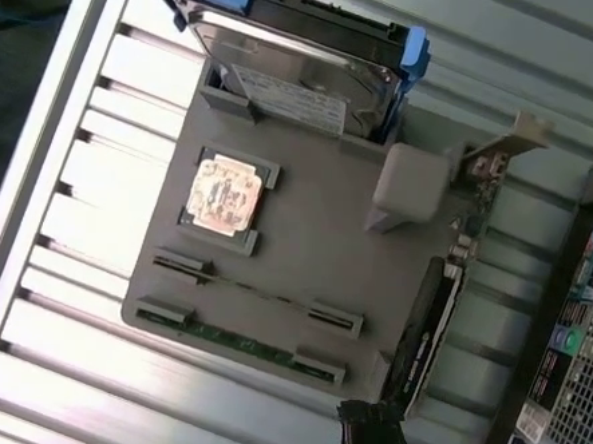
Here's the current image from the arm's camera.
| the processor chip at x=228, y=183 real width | 4 cm |
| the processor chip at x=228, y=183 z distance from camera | 35 cm |
